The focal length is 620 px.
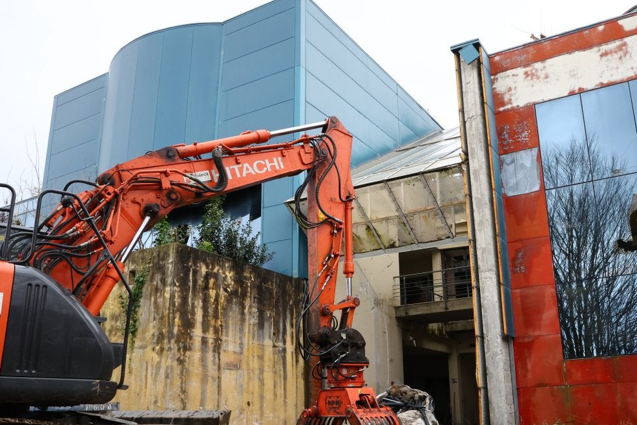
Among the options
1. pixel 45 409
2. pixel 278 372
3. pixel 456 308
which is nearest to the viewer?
pixel 45 409

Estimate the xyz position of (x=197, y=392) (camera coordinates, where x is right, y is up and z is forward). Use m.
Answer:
(-2.40, -3.59, 12.35)

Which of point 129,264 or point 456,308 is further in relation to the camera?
point 456,308

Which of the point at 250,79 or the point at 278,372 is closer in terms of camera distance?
the point at 278,372

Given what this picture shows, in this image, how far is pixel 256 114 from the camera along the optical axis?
62.9 ft

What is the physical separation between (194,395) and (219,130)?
384 inches

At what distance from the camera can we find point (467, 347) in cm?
2335

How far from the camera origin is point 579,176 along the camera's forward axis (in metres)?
12.1

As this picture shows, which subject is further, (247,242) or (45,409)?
(247,242)

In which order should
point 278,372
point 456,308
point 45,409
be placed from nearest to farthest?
1. point 45,409
2. point 278,372
3. point 456,308

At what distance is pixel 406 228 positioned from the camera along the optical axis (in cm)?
1742

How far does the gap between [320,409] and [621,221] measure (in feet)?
23.1

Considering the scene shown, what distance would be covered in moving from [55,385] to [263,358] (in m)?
8.27

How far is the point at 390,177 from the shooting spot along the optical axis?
55.6 feet

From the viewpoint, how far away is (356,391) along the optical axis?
320 inches

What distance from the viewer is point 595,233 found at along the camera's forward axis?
38.3 ft

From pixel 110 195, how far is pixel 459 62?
8.97m

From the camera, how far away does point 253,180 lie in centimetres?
868

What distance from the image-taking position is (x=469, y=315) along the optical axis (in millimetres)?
19995

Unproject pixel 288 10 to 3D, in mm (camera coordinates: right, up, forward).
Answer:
(-928, 6348, 19845)

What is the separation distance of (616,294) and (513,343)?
217 centimetres

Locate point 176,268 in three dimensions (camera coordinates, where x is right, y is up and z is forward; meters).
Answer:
(-2.86, -1.14, 12.65)

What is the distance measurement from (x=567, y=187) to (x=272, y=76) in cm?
1027
